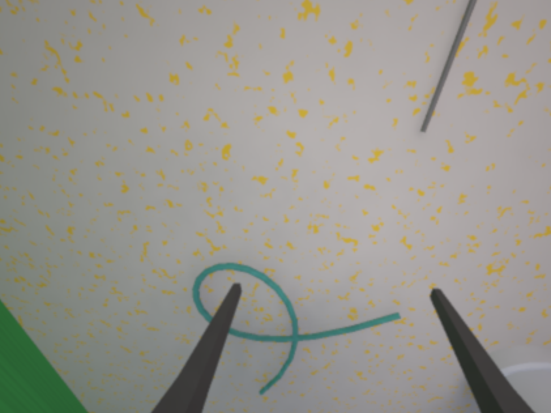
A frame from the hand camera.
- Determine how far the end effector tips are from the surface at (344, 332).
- approx. 12.4 centimeters
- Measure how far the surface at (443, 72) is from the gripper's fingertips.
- approx. 12.8 centimeters
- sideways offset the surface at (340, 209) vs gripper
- right by 0.6 centimeters
